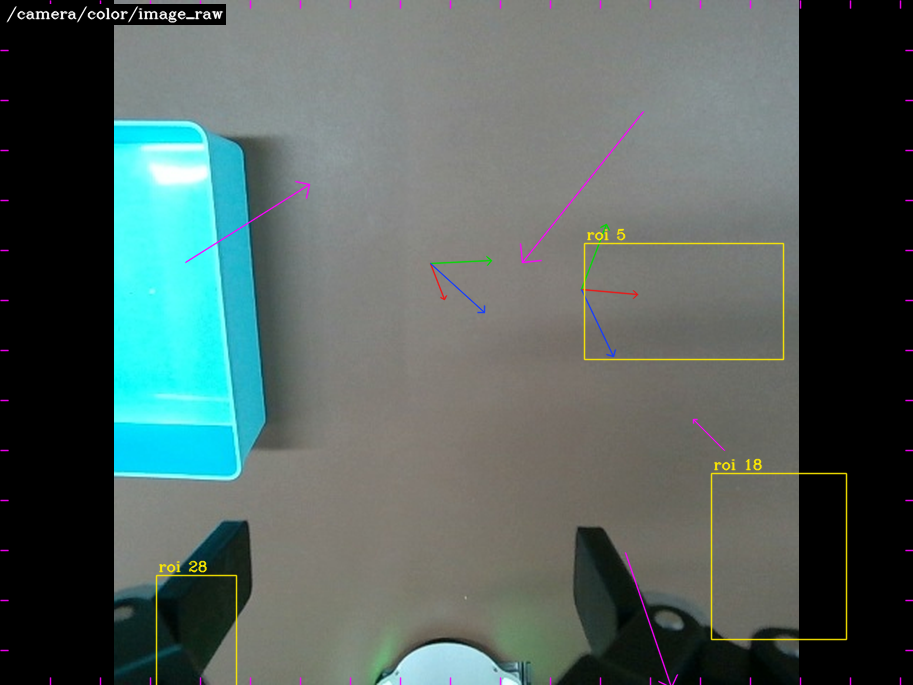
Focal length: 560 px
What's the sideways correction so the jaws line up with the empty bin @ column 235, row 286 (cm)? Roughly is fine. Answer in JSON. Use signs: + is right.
{"right_cm": -19}
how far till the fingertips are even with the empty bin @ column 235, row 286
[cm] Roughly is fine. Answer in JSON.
{"value_cm": 37}
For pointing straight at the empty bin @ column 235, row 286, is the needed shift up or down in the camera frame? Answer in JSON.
{"value": "up"}
